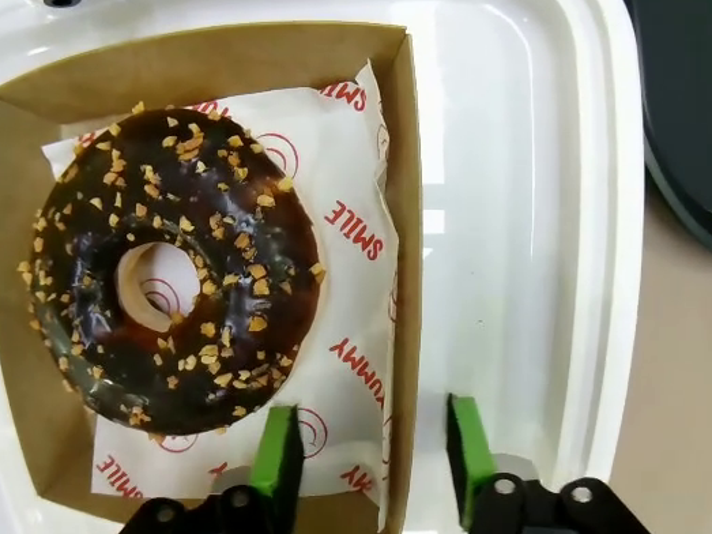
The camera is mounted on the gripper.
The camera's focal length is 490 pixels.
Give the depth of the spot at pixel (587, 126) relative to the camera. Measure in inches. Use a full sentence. Looking through the camera, the spot at pixel (587, 126) is about 4.9in away.
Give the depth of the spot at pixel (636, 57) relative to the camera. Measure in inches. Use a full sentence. Looking through the camera, the spot at pixel (636, 57) is about 4.6in away.
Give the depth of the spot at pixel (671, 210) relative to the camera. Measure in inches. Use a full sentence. Looking through the camera, the spot at pixel (671, 210) is about 5.3in away.
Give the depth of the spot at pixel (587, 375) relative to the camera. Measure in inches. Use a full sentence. Looking through the camera, the spot at pixel (587, 375) is about 5.3in away.
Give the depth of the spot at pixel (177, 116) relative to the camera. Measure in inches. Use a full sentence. Looking through the camera, the spot at pixel (177, 116) is about 4.8in away.
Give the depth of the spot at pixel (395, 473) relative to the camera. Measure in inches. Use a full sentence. Looking through the camera, the spot at pixel (395, 473) is about 5.3in away.
